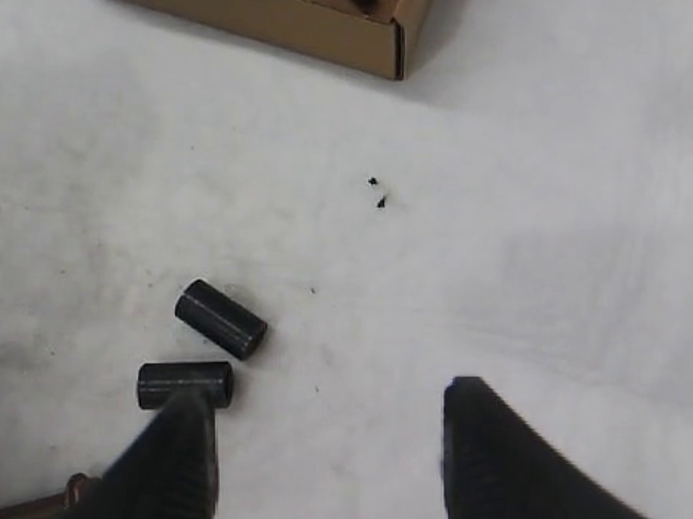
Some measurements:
the spot at (x=367, y=258) depth value (inches):
11.6
distance the spot at (x=21, y=332) to the spot at (x=116, y=375) (inches):
1.7
lens-to-spot at (x=116, y=375) distance (inches):
11.5
d(the spot at (x=358, y=291), the spot at (x=554, y=340)) (inches):
3.1
true distance the spot at (x=339, y=469) to the spot at (x=684, y=51) (inches):
8.6
